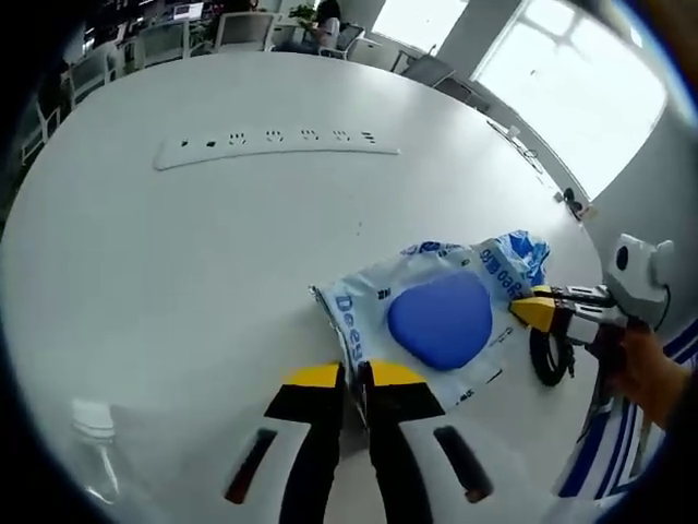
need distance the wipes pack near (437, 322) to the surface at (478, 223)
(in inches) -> 7 in
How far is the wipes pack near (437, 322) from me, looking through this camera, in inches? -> 6 in
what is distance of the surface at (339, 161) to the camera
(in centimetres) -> 23 cm
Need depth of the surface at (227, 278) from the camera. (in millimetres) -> 133 mm
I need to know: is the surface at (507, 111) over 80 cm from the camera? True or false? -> true
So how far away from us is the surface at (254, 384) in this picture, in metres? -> 0.11 m
